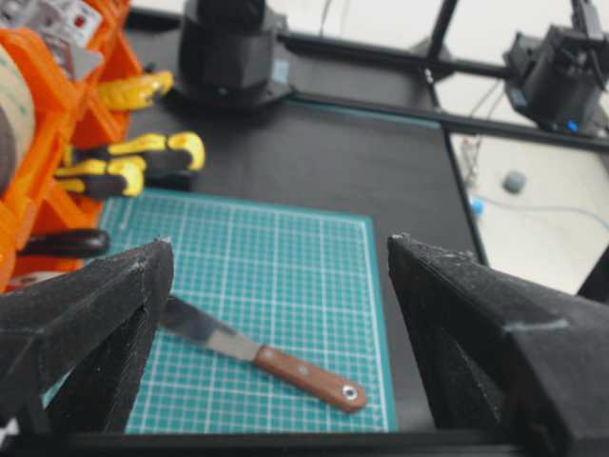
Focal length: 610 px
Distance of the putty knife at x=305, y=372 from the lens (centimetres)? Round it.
Looks like 53 centimetres.
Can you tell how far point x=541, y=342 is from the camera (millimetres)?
81 millimetres.
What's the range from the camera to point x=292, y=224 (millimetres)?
Looks like 684 millimetres.
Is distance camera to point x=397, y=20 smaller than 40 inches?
No.
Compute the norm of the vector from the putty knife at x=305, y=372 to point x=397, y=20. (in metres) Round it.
Approximately 2.15 metres.
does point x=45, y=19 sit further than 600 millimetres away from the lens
No.
